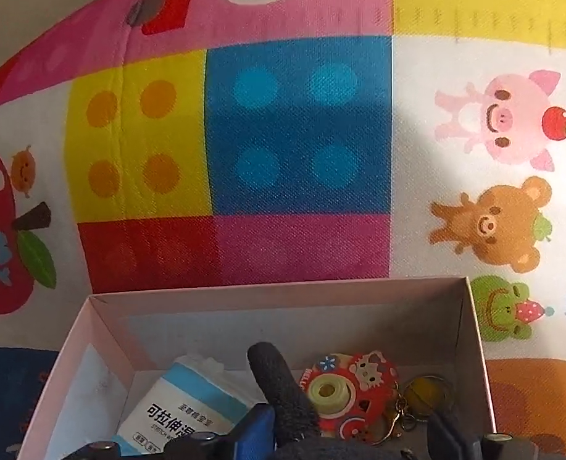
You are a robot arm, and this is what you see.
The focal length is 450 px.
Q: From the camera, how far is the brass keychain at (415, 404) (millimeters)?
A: 204
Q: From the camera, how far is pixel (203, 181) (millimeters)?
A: 260
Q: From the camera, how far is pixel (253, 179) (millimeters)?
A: 253
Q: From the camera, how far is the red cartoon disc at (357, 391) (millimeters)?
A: 207
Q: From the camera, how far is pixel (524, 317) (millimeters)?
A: 243
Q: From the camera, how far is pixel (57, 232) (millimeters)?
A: 290
